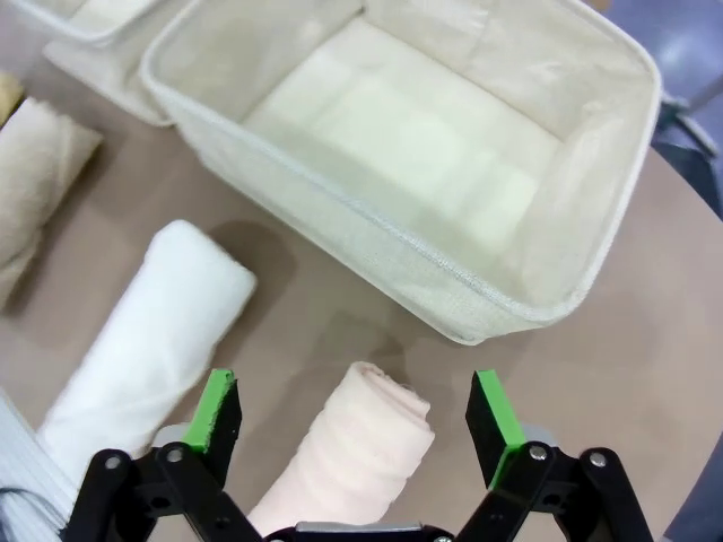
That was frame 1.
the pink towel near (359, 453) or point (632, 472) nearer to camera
the pink towel near (359, 453)
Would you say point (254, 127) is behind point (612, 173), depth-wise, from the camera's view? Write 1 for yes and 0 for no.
1
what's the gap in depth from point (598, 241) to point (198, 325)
5.8 cm
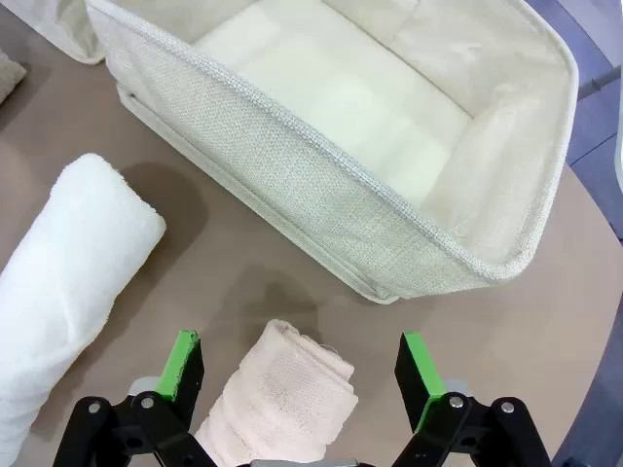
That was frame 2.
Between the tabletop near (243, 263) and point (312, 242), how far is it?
5.0 cm
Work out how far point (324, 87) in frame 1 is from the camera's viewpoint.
32.4 cm
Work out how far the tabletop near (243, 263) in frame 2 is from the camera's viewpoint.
24.3 cm
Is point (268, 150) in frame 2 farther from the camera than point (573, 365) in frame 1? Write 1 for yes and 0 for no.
0
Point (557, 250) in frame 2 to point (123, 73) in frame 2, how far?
40.3 cm
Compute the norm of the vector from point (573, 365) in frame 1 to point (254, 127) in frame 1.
32.5 cm
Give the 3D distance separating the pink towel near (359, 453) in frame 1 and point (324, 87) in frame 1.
28.4 cm
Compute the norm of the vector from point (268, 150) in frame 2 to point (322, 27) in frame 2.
18.8 cm
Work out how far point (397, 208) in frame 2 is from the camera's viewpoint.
13.8 cm
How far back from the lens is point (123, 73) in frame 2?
18.0 cm
